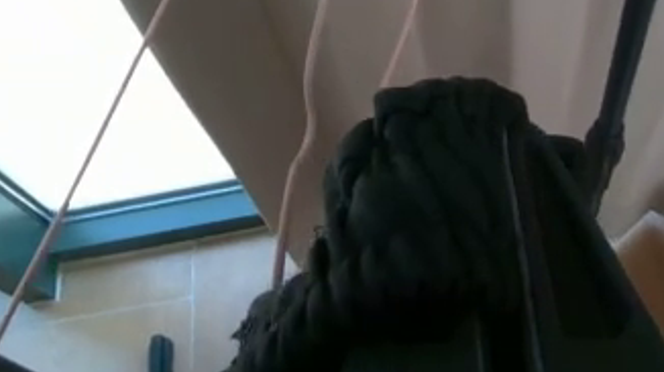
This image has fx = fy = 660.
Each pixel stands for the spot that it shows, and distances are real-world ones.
Point (131, 118) lies at a distance from point (131, 232) of about 0.32 metres.
The z-distance from the camera to point (249, 214) is 1.49 metres.
Point (1, 210) is at a depth of 1.46 metres.
Looking through the camera, point (249, 216) is about 1.49 metres away.
Point (131, 232) is at a depth of 1.53 metres.
The camera is separated from point (280, 175) by 1.00 metres.
The estimated distance from point (660, 263) to point (1, 210) is 1.37 metres.
